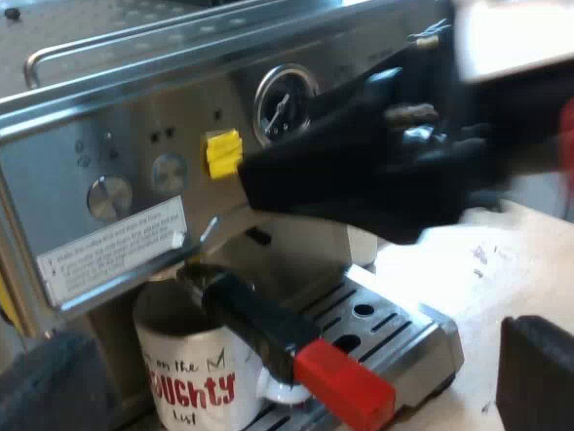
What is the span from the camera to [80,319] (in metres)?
0.380

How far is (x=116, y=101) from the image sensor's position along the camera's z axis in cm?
24.1

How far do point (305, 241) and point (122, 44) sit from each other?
0.292 meters

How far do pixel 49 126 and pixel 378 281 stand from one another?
14.94 inches

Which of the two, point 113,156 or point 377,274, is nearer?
point 113,156

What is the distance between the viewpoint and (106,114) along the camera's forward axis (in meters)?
0.239

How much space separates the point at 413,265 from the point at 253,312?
40.4cm

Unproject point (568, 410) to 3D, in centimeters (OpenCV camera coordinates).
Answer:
(4.3, 3.0, 9.1)

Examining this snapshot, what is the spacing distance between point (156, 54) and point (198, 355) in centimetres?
18.7

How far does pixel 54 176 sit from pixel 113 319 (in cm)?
18.9

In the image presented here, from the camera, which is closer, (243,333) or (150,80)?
(150,80)

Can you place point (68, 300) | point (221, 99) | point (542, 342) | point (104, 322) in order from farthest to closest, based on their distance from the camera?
point (104, 322)
point (221, 99)
point (68, 300)
point (542, 342)

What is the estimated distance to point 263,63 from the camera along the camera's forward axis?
0.291 m

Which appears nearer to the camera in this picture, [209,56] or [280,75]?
[209,56]

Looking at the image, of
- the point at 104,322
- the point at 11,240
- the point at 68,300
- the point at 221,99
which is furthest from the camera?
the point at 104,322

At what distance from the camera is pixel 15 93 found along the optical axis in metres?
0.217

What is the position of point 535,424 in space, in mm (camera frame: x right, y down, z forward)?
(43, 36, 102)

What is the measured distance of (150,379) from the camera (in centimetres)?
39.3

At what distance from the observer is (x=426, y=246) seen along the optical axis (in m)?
0.698

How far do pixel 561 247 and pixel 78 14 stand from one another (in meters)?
0.568

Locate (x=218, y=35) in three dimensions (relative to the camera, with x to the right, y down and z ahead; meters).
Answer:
(-0.031, -0.083, 0.276)

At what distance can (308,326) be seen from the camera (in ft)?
0.927

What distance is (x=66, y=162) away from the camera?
23.2cm
